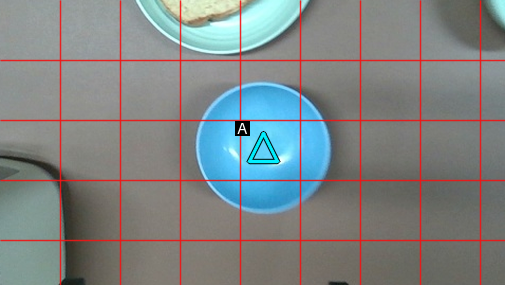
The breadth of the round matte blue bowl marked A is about 14 cm.
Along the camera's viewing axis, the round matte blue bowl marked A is 46 cm out.
